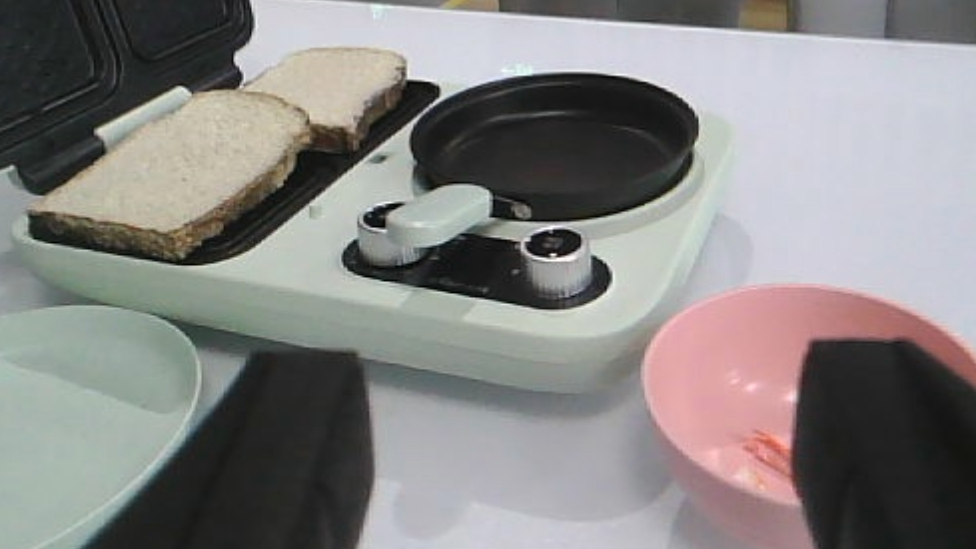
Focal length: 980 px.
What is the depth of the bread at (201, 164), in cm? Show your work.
Actual size ≈ 13.3 cm
Opposite edges: (89, 245), (287, 103)
Apparent size = √((287 - 89)² + (245 - 103)²) = 244 px
Depth = focal length × actual size / apparent size = 980 × 13.3 / 244 = 53.4 cm
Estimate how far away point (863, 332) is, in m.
0.420
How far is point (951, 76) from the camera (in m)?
0.803
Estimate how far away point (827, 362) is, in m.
0.101
